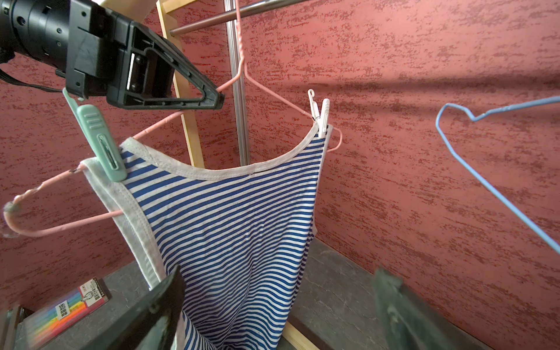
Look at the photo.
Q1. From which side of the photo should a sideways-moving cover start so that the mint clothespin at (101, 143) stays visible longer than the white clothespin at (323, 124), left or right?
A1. Right

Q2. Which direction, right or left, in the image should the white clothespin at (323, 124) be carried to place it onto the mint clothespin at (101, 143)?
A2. Left

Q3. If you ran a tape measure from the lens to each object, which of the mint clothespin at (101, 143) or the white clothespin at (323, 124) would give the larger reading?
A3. The white clothespin

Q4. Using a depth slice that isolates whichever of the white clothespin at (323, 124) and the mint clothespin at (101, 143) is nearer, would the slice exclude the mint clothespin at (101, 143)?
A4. No

